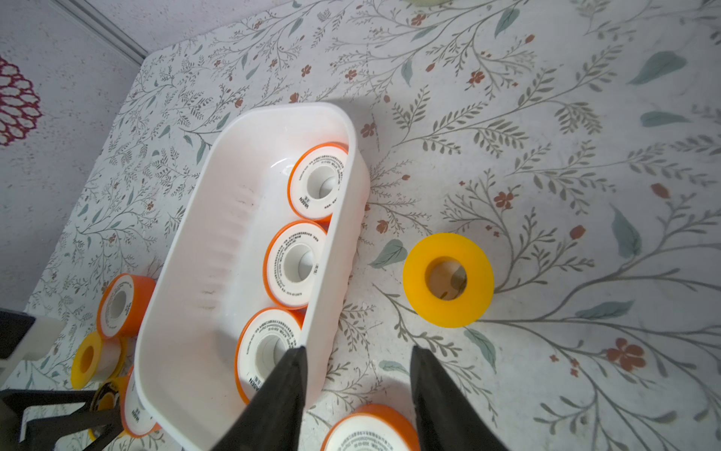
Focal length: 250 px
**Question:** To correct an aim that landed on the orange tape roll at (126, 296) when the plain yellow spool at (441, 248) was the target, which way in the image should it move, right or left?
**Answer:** right

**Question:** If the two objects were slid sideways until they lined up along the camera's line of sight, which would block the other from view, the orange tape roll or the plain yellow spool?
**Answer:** the plain yellow spool

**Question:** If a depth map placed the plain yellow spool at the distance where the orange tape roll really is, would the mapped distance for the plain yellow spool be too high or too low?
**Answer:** too high

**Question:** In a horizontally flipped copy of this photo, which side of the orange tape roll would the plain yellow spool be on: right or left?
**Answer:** left

